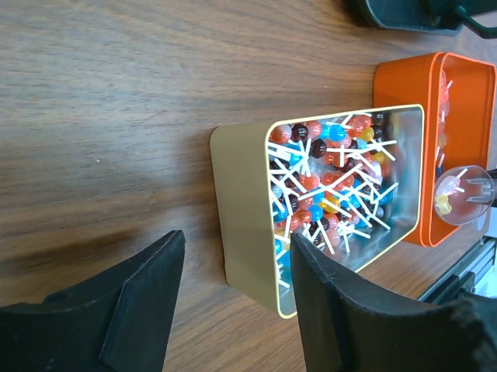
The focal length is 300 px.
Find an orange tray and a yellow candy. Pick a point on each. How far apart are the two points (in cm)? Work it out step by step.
Orange tray: at (409, 80), depth ≈ 27.0 cm
Yellow candy: at (366, 136), depth ≈ 27.2 cm
Offset across the image ≈ 6.3 cm
Depth offset = 27.2 − 27.0 = 0.2 cm
Straight-line distance = √(offset across the image² + depth offset²) = √(6.3² + 0.2²) = 6.3 cm
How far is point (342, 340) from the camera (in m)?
0.07
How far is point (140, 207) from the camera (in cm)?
16.2
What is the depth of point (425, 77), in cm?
26.0
